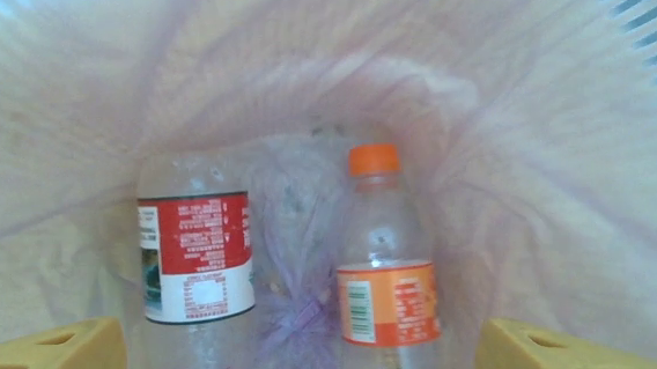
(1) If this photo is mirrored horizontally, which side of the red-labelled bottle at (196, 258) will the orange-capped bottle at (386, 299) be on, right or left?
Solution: left
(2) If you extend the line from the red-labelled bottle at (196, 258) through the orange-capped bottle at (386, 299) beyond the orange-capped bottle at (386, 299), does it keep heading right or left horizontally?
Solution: right
